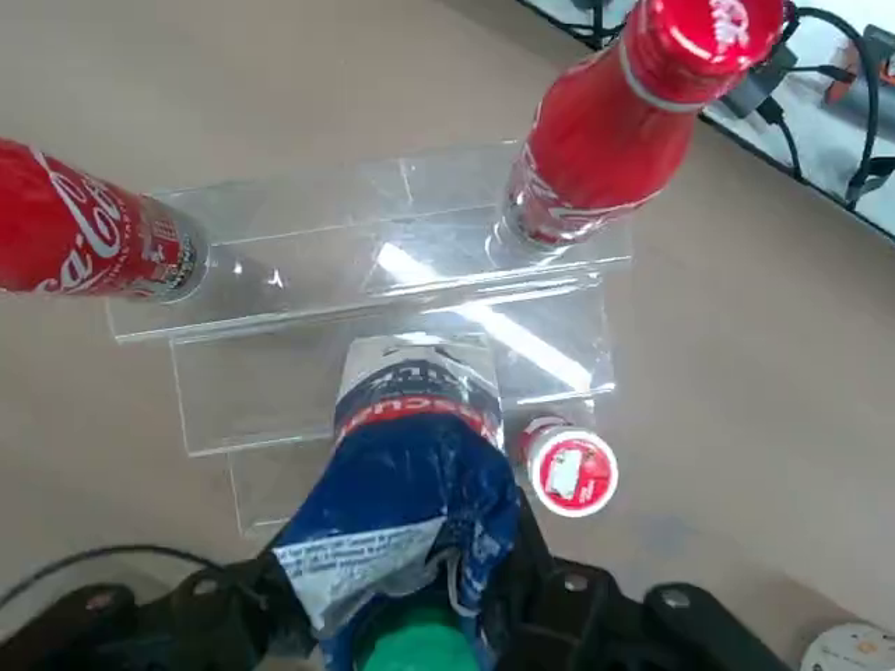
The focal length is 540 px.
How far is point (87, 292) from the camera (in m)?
0.212
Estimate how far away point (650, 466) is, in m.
0.455
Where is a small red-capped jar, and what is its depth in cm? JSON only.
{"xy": [567, 469], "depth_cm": 33.7}
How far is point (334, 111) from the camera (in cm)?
43.8
